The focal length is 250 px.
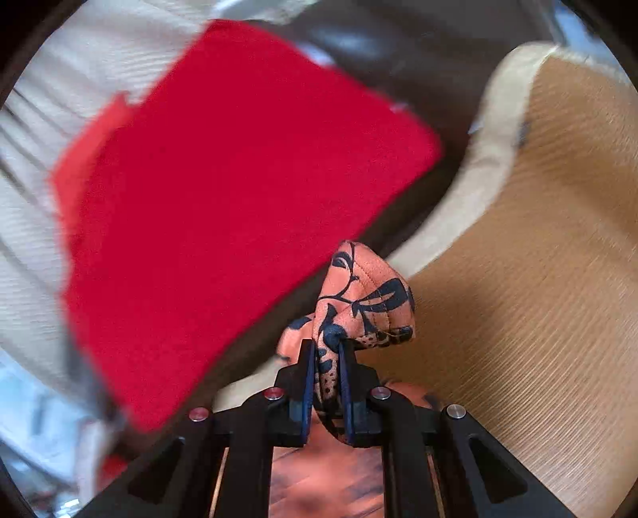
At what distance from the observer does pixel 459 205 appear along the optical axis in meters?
0.19

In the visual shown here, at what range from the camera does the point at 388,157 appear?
0.857 feet

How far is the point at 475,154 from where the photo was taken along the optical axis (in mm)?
196

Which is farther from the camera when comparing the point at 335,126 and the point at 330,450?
the point at 335,126

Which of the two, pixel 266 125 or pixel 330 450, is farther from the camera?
pixel 266 125

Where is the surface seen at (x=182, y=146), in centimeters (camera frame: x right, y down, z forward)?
(-20.5, -19.3, 27.7)

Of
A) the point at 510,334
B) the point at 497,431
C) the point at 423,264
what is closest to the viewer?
the point at 497,431

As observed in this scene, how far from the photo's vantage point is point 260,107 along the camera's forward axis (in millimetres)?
265

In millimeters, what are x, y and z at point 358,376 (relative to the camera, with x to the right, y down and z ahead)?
(13, 36, 84)

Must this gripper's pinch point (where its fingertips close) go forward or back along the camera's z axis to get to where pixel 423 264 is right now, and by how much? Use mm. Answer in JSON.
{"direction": "forward", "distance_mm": 61}

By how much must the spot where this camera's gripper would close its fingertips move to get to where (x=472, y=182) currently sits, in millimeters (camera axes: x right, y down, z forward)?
(144, -129, 63)

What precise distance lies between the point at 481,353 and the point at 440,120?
267mm

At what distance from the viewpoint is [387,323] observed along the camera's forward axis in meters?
0.11

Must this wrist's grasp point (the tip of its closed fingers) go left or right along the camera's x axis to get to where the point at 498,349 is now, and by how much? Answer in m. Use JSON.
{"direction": "right", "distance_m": 0.108}

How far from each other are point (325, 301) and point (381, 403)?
57 mm

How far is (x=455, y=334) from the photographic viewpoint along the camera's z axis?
145mm

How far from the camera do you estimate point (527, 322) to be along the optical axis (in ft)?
0.37

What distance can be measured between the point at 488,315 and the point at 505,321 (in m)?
0.01

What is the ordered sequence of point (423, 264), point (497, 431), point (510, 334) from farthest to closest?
point (423, 264), point (510, 334), point (497, 431)

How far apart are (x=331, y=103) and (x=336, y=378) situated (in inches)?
12.33

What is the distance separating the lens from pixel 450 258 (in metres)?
0.18

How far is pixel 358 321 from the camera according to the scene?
10.9cm

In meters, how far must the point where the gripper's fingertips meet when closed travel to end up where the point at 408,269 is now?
0.11

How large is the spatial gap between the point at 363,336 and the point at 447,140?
25.5 centimetres

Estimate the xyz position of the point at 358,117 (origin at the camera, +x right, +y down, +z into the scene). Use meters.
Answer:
(0.045, -0.202, 0.259)

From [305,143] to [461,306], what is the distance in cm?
24.7

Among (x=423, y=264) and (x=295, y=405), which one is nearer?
(x=295, y=405)
